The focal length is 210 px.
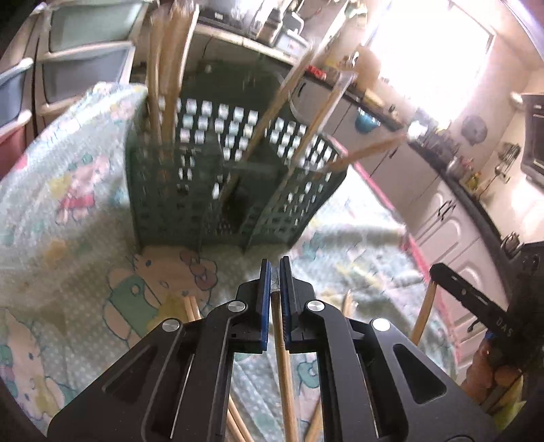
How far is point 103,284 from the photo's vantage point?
0.406 ft

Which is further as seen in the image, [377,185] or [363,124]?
[377,185]

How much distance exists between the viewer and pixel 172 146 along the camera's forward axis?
11.2 cm

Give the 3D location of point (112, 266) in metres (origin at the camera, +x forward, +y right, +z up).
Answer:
(0.138, -0.136, -0.042)

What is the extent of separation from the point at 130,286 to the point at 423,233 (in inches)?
53.30

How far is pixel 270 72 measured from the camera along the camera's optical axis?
158 mm

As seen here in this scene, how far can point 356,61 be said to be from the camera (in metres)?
1.288

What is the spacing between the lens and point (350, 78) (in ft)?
0.623

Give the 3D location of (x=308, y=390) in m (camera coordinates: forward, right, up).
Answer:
(0.132, 0.032, -0.149)

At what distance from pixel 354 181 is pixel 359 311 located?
35.2cm

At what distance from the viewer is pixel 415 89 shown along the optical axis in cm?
134.8

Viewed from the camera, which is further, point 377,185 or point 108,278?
point 377,185

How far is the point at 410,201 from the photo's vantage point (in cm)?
134.4

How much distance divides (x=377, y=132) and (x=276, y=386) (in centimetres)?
152.1

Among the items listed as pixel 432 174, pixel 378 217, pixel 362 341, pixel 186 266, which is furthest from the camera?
pixel 432 174

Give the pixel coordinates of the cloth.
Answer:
(68,238)

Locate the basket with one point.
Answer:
[235, 184]

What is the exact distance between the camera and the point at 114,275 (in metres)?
0.134

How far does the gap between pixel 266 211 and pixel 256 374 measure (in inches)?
5.57
